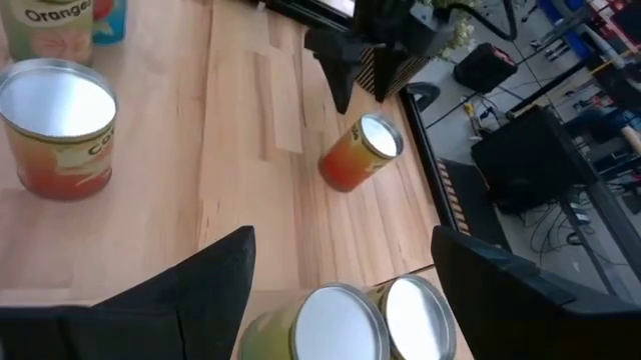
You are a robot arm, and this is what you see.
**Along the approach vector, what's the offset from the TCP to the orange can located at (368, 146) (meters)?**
About 0.276 m, forward only.

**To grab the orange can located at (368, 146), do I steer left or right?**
Confirmed: right.

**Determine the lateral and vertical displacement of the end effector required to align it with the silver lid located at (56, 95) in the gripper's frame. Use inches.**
The gripper should go 7.5 in to the left and 1.3 in up.

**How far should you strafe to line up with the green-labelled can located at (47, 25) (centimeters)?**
Something like 24.2 cm to the left.

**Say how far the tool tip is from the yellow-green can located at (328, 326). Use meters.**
I'd put it at 0.111 m.

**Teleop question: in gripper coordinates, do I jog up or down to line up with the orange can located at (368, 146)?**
In the gripper's own frame, the vertical direction toward the orange can located at (368, 146) is down.

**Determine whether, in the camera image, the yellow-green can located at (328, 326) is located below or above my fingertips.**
In the camera image, the yellow-green can located at (328, 326) is below the fingertips.

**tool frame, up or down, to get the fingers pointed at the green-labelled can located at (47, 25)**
Move the gripper up.

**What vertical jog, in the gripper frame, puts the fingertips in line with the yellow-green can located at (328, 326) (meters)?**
Shift 0.096 m down.

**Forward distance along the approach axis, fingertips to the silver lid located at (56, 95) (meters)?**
Roughly 0.130 m.

